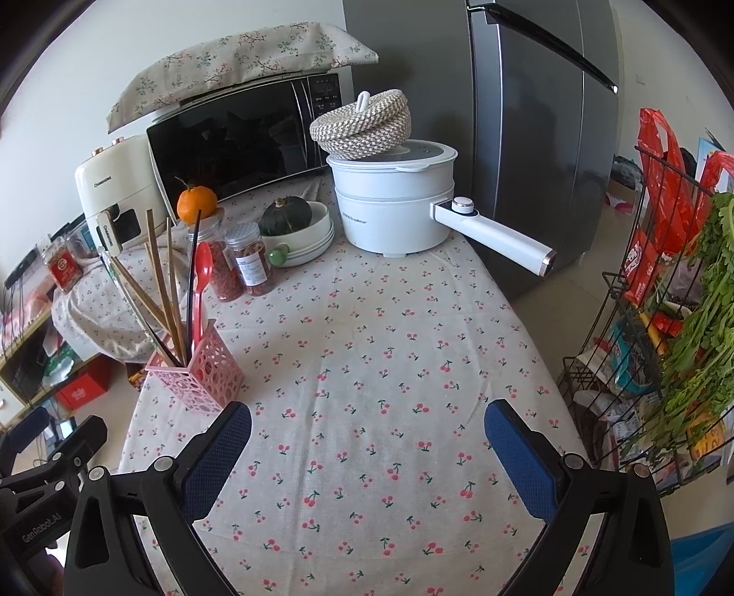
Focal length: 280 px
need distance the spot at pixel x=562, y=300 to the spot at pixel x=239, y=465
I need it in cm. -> That's roughly 101.0 centimeters.
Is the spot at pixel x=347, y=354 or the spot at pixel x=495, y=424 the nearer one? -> The spot at pixel x=495, y=424 is nearer the lens.
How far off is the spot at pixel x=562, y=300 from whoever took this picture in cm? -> Close to 81.5 centimeters.
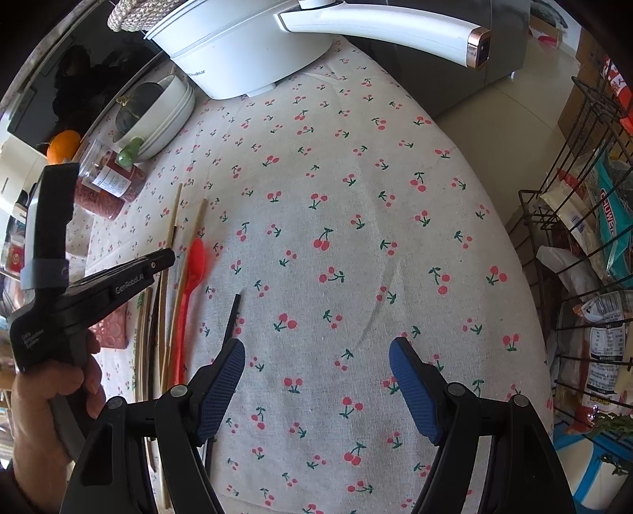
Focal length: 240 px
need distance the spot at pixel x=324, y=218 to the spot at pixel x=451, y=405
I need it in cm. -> That's roughly 15.2 centimeters.
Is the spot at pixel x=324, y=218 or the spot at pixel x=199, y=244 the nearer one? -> The spot at pixel x=324, y=218 is nearer the lens.
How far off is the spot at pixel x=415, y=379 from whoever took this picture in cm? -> Close to 8.4 centimeters.
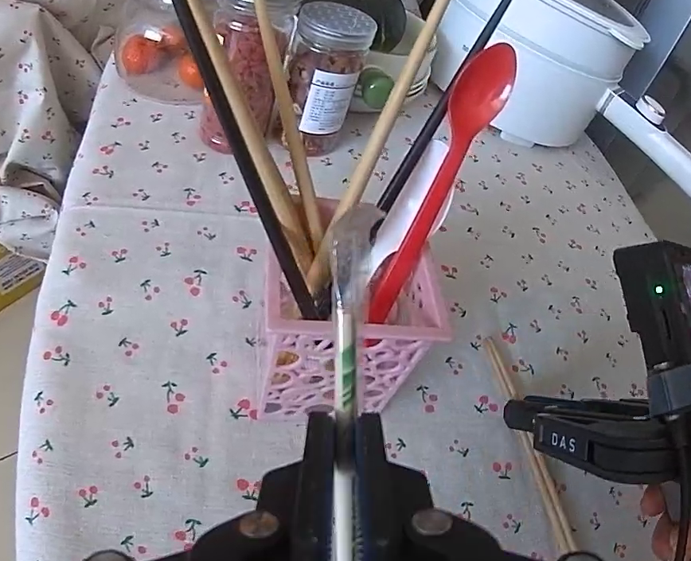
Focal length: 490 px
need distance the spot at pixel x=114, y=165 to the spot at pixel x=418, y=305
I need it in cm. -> That's roughly 26.1 centimeters.
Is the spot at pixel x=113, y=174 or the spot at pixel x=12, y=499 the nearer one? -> The spot at pixel x=113, y=174 is nearer the lens.
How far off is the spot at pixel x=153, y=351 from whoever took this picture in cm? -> Close to 26.6 centimeters.
